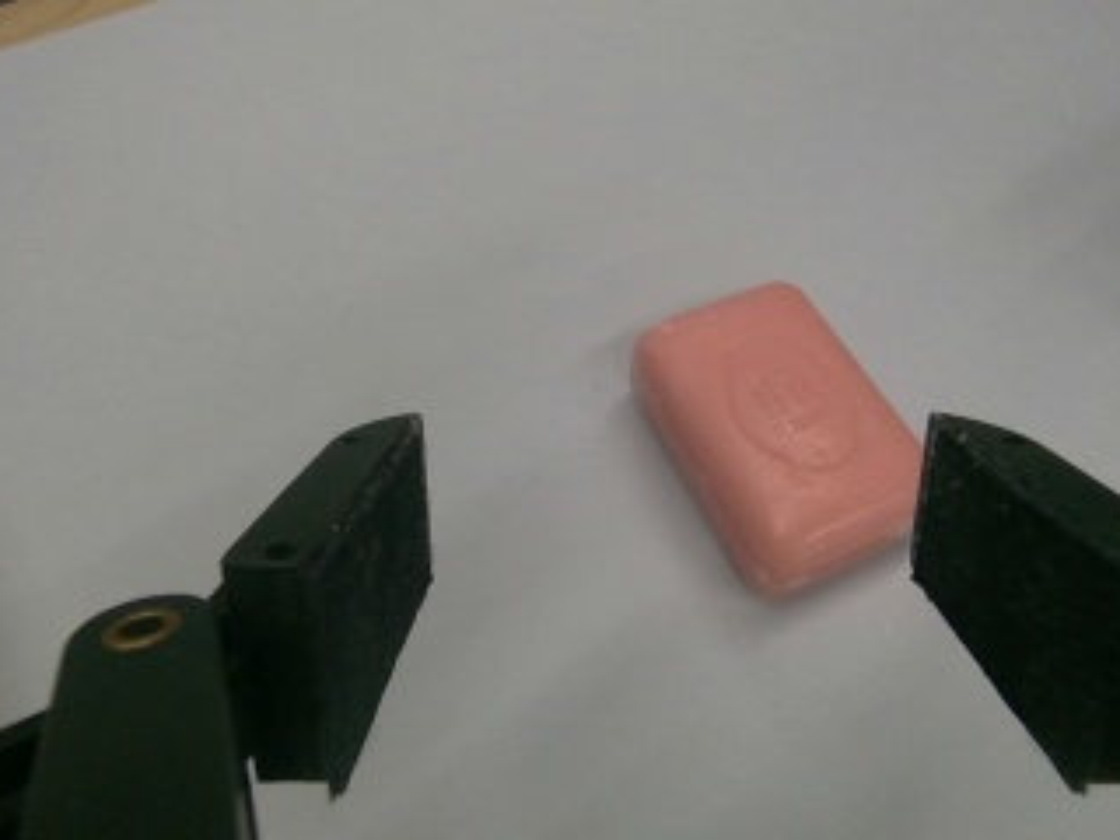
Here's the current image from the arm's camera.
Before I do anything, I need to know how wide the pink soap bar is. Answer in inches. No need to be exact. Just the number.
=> 2
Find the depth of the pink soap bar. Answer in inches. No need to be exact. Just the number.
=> 7
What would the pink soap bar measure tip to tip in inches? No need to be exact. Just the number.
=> 3
